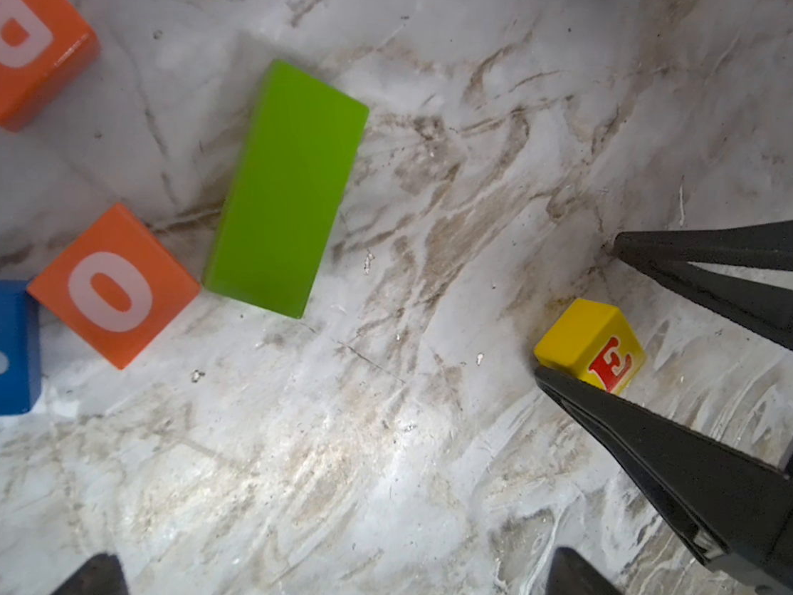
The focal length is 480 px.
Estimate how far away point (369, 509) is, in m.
0.178
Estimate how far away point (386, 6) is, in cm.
14.5
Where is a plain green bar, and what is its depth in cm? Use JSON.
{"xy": [285, 189], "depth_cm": 13.0}
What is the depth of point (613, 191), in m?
0.189
